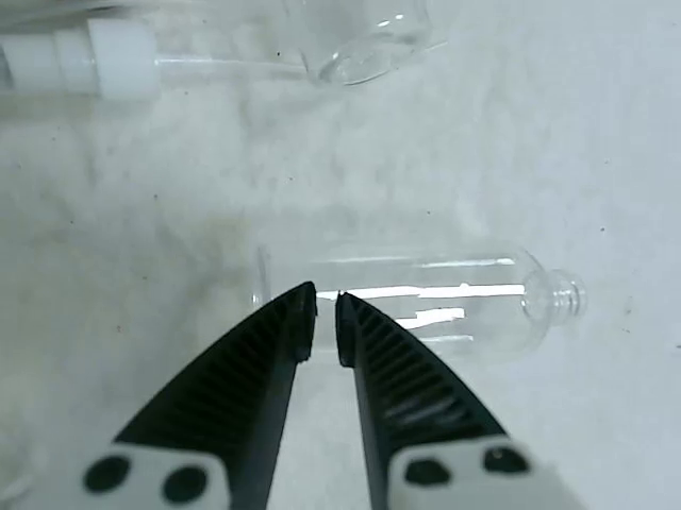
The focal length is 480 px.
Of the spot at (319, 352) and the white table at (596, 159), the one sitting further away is the white table at (596, 159).
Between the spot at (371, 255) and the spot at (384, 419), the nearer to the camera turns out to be the spot at (384, 419).
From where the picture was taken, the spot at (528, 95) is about 207 mm away.
